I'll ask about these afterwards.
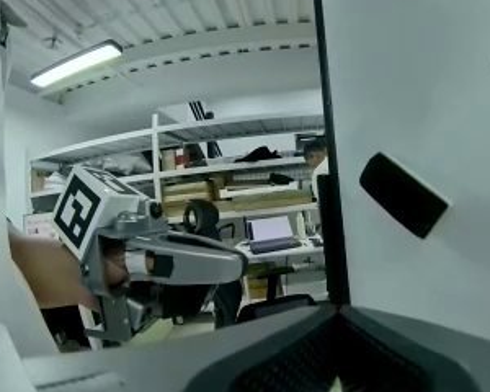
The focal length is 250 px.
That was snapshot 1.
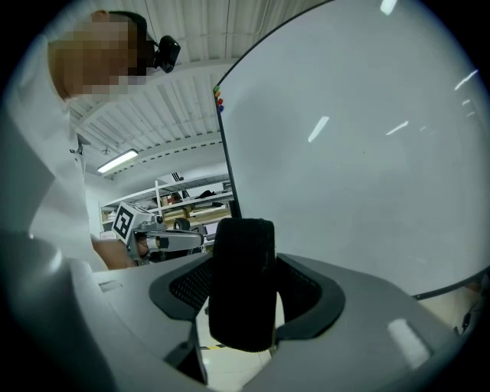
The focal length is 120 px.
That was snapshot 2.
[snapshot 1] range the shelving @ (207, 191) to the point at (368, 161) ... 2.10 m
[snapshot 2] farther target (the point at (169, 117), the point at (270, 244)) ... The point at (169, 117)
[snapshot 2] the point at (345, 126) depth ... 0.17 m
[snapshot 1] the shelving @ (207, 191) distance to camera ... 2.35 m
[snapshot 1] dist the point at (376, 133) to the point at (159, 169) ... 2.42 m
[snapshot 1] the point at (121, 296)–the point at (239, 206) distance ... 1.97 m
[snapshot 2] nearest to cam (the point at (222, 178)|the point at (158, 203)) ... The point at (158, 203)
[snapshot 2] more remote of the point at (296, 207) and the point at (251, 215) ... The point at (251, 215)
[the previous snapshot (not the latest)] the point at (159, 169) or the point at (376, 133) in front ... The point at (376, 133)
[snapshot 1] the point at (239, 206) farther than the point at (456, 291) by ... 2.01 m
